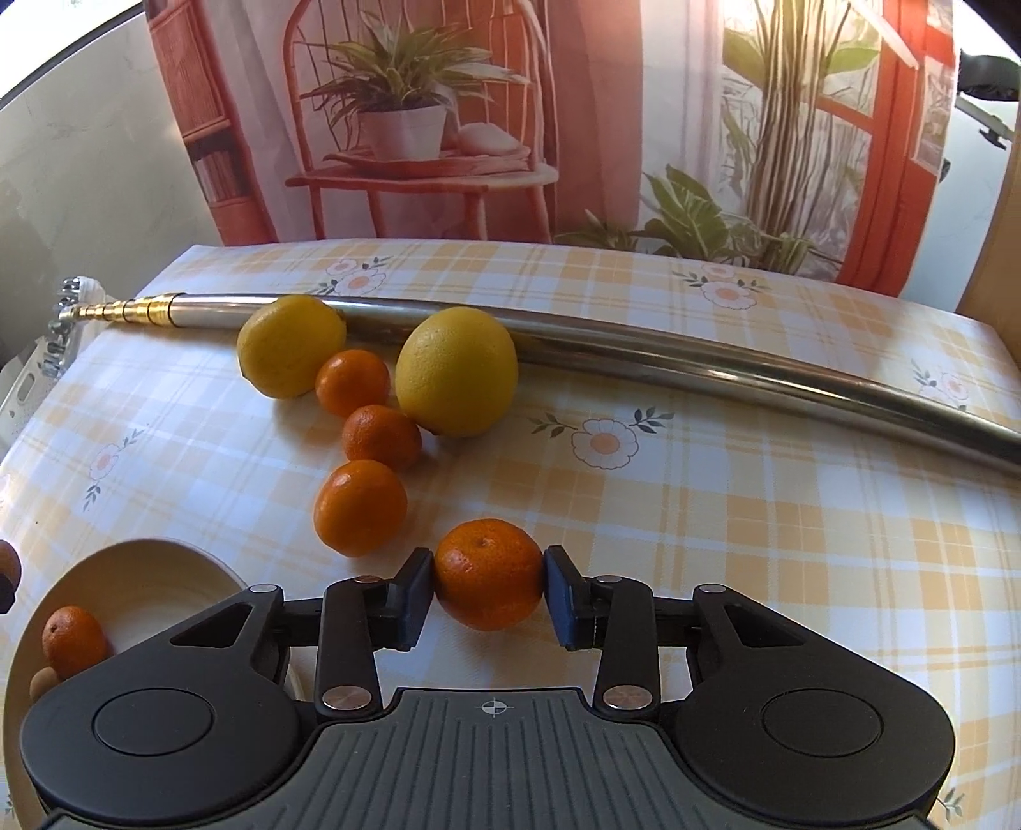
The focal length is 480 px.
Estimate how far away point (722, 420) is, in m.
0.216
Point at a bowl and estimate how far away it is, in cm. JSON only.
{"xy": [149, 550], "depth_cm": 17.3}
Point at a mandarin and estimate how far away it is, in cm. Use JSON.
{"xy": [487, 571], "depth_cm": 12.5}
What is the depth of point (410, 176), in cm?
61.8
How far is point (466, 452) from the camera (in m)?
0.223
